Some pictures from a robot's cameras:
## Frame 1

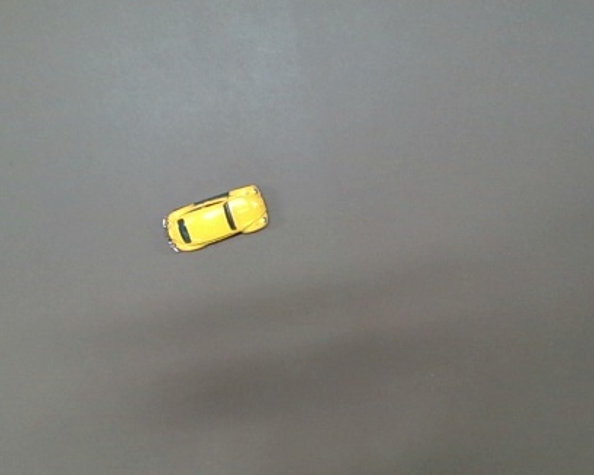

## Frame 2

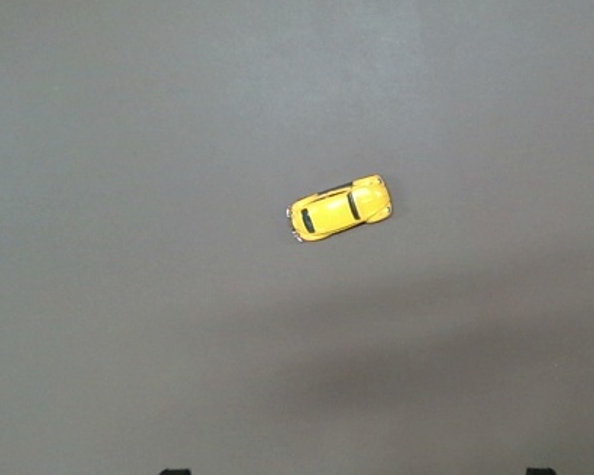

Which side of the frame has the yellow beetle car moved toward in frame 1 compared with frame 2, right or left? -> left
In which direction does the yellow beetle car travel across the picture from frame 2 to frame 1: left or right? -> left
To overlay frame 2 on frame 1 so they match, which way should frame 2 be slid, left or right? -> left
